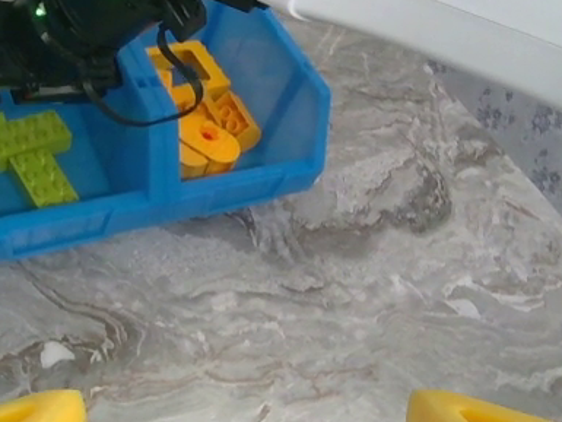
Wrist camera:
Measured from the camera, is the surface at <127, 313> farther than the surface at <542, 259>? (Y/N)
N

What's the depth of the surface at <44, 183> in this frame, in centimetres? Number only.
42.3

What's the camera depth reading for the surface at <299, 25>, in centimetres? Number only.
73.3

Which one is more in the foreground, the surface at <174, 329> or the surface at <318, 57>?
surface at <174, 329>

